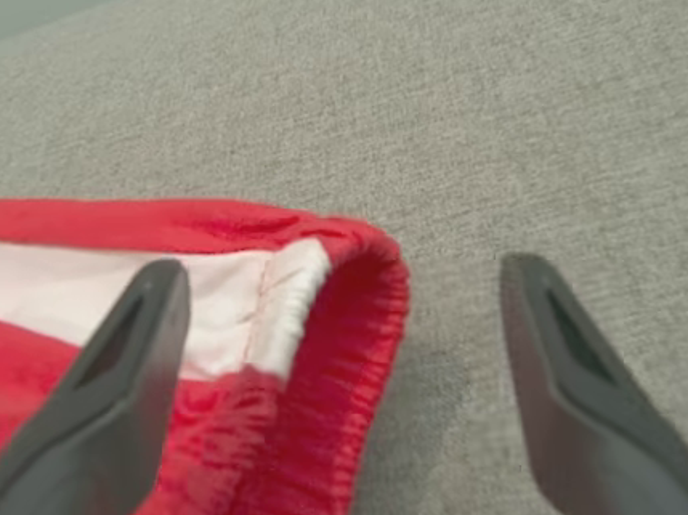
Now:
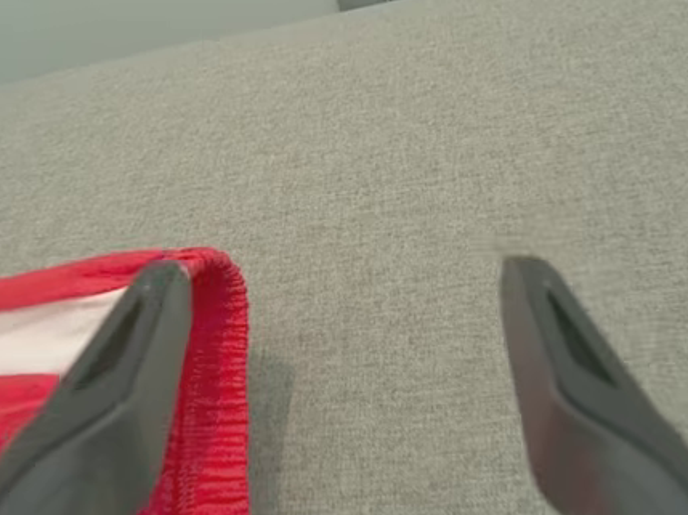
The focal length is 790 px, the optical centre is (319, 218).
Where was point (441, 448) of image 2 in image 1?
[458, 448]
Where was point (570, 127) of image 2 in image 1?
out of view
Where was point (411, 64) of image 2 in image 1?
out of view
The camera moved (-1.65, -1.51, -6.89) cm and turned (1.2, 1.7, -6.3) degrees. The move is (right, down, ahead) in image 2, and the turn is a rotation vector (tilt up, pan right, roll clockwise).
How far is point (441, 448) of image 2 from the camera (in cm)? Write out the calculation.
In image 1: (458, 448)
Lens distortion: small
With the camera's turn undone = (458, 448) rotated by (-1.2, -1.7, 6.3) degrees = (408, 478)
Disparity in x = 408 − 441 = -33 px
Pixels from centre = 408 − 319 = 89 px
Depth = (focal length × move right − pixels from centre × move ahead) / disparity = (790 × (-1.65) − 89 × (-6.89)) / (-33) = (-1303.5 − (-613.21)) / (-33) = -690.29 / (-33) = 20.9 cm
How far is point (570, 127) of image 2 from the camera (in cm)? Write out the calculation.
In image 1: out of view, so can't triangulate
Estimated depth ≈ 28.1 cm
